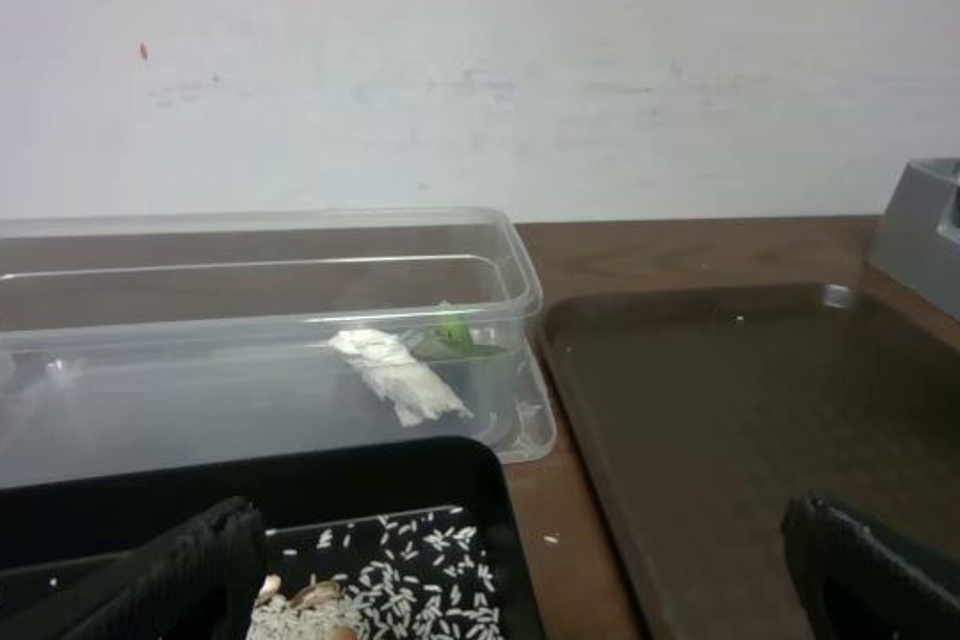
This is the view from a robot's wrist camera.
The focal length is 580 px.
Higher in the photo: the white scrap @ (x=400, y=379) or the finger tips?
In the photo, the white scrap @ (x=400, y=379) appears higher than the finger tips.
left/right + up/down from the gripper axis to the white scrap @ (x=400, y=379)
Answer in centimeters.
Shift 6.1 centimetres to the left and 8.4 centimetres down.
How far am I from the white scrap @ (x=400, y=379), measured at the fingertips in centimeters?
Something like 20.8 centimetres.
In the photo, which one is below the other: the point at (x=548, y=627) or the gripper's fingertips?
In the photo, the point at (x=548, y=627) is below the gripper's fingertips.
